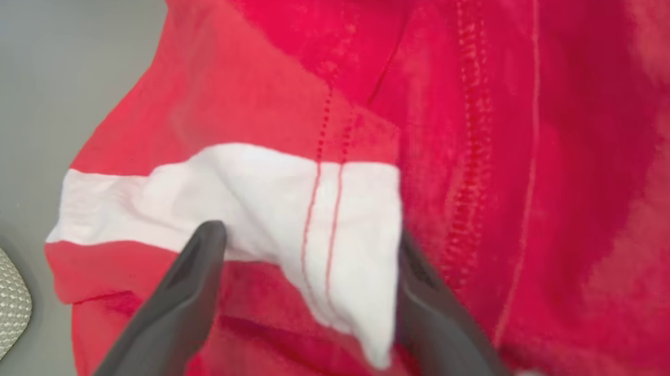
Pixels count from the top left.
camera range to the spot at (85, 290) - 0.131 metres
the spot at (68, 251) camera range - 0.130 metres
the spot at (77, 279) z-depth - 0.131 metres
the spot at (121, 185) distance from viewpoint - 0.130 metres
range to the spot at (103, 214) - 0.127 metres
the spot at (93, 283) distance from lens - 0.128 metres
